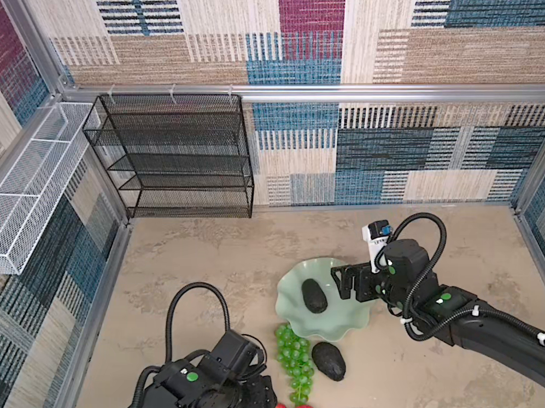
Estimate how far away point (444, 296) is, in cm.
64.0
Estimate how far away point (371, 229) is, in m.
0.762
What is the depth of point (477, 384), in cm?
89.9
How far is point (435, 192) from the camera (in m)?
1.245
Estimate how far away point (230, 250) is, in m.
1.152
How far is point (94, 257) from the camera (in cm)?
111.8
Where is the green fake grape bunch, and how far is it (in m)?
(296, 350), 0.892 m
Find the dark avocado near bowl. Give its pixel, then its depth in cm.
(327, 357), 88.5 cm
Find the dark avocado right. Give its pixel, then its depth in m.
(315, 299), 0.986 m
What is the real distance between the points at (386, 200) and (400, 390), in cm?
58.9
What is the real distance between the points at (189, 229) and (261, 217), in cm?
20.8
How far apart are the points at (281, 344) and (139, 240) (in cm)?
55.1
